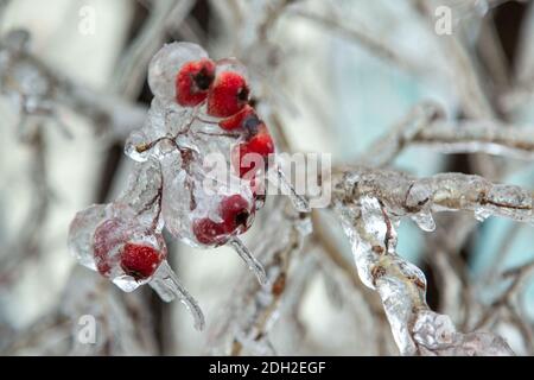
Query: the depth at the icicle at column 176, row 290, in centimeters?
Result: Roughly 32.2 cm
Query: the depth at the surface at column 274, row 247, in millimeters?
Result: Roughly 414 mm
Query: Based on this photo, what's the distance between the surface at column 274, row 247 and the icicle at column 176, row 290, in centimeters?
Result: Roughly 9.6 cm
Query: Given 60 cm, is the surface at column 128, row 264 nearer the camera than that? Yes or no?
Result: Yes
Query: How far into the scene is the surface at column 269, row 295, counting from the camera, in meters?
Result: Roughly 0.418 m
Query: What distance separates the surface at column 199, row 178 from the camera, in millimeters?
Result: Roughly 312 mm
